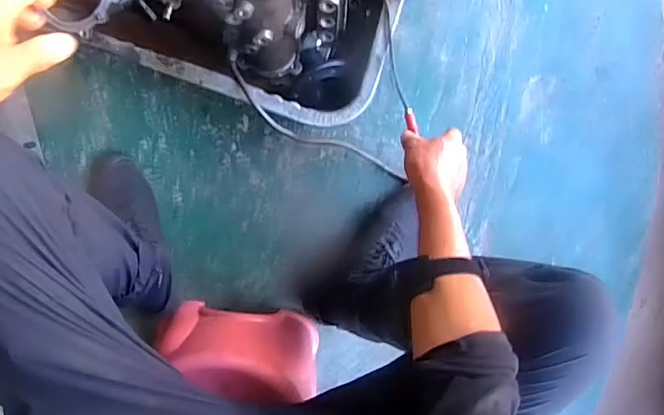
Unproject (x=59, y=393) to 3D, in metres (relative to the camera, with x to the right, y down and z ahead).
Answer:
(-0.212, 0.162, 0.356)

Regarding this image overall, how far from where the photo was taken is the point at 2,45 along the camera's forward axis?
24.0 cm

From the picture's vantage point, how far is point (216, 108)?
0.743 m

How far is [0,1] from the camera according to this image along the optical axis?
0.235 m

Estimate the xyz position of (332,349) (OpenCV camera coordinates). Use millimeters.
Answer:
(9, 226, 796)

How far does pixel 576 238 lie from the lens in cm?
82.4

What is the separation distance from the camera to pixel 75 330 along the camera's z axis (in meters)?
0.372

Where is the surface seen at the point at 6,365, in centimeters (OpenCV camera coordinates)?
(-25.8, 14.3, 34.6)

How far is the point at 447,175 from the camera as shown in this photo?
0.539m

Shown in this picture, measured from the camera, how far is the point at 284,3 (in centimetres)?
55.3

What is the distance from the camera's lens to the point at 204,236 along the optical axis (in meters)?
0.759

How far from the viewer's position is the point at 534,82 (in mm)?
798
